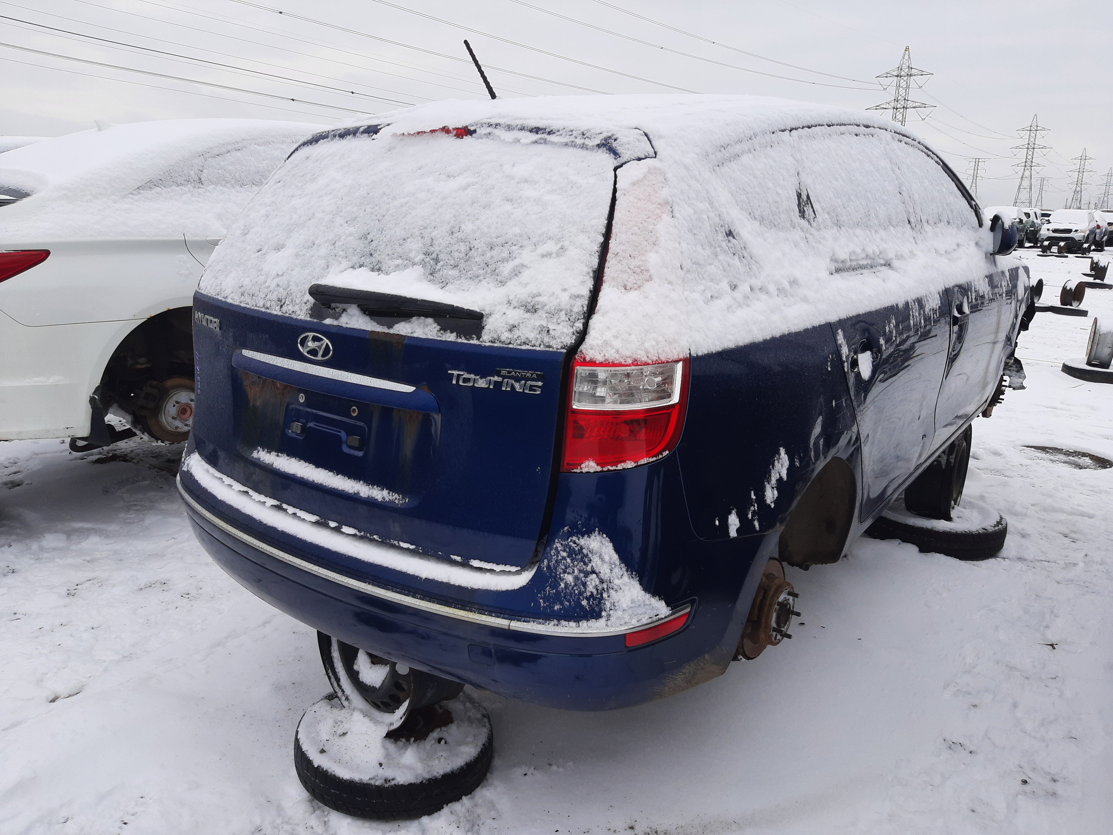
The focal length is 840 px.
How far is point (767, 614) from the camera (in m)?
2.014
